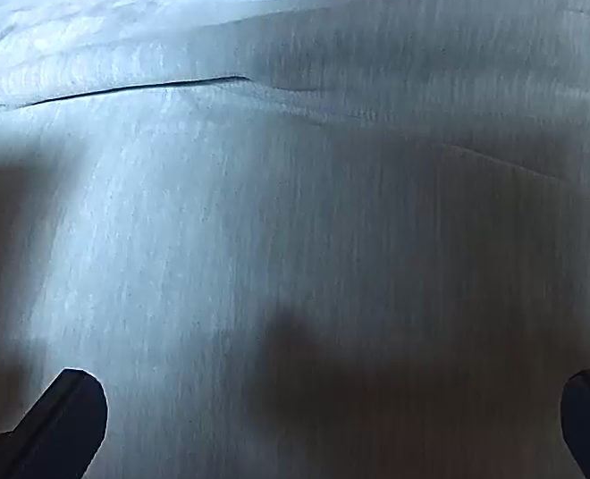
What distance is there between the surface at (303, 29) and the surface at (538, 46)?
About 9.2 centimetres

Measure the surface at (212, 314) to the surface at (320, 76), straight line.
About 9.8 centimetres

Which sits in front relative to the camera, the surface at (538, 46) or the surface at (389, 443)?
The surface at (389, 443)

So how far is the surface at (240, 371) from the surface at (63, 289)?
About 7.8 centimetres

